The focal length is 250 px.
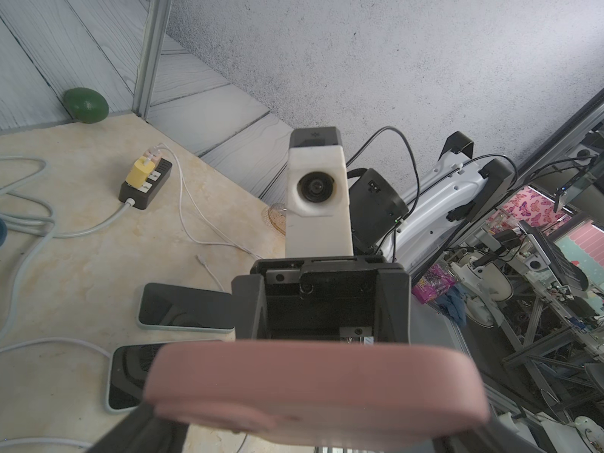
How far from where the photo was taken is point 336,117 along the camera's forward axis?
0.708 m

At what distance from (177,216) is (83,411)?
333 mm

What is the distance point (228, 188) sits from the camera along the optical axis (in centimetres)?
70.1

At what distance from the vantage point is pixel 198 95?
70.5 cm

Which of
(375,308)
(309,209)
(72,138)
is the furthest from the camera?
(72,138)

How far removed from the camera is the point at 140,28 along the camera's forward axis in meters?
0.621

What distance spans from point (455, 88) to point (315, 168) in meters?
0.696

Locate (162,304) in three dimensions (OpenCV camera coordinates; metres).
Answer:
(-0.212, 0.112, 0.378)

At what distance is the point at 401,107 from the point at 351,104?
0.128 metres

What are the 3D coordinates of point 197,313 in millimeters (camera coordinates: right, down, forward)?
(-168, 132, 400)

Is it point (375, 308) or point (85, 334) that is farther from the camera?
point (85, 334)

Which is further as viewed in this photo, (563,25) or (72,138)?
(563,25)

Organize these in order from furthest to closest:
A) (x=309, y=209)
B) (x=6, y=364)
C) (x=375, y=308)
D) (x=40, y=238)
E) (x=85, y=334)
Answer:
(x=40, y=238) → (x=85, y=334) → (x=6, y=364) → (x=375, y=308) → (x=309, y=209)

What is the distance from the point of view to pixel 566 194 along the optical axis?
0.629 m

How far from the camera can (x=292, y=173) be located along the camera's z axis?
13.2 centimetres

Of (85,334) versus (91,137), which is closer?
(85,334)

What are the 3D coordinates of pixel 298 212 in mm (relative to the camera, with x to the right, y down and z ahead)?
(-2, -7, 140)

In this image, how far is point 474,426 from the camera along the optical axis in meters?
0.062

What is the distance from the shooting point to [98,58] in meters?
0.554

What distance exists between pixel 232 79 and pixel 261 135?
0.491 ft

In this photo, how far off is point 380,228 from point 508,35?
0.647m

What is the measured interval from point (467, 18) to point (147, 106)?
806mm

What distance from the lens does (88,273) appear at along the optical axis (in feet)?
1.170
